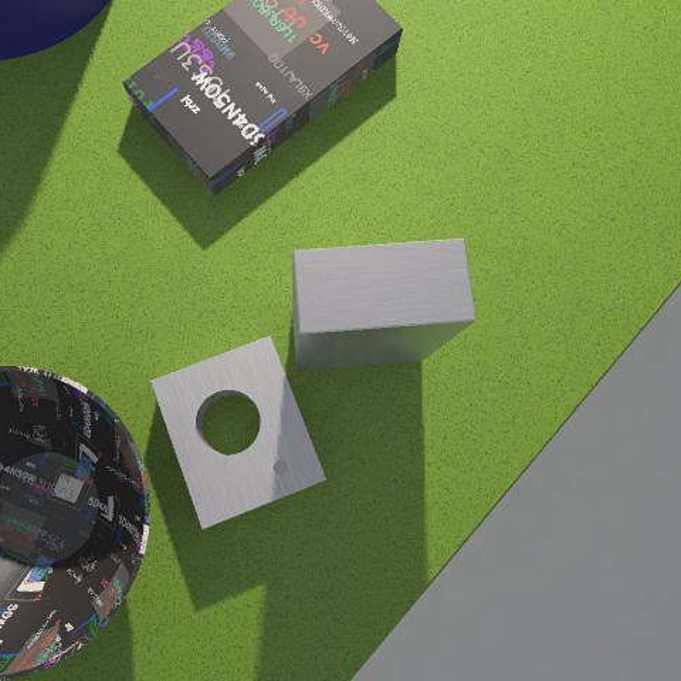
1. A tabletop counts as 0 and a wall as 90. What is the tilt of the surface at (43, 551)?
roughly 0 degrees
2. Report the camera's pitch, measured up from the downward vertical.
roughly 12 degrees
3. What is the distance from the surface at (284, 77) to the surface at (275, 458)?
roughly 10.6 inches
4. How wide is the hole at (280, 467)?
roughly 0.4 inches
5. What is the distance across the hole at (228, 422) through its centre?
roughly 1.6 inches
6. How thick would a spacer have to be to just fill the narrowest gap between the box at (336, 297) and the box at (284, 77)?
roughly 4.1 inches
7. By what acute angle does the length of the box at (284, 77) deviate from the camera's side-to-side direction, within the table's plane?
roughly 42 degrees
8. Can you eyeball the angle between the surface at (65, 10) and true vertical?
roughly 1 degree
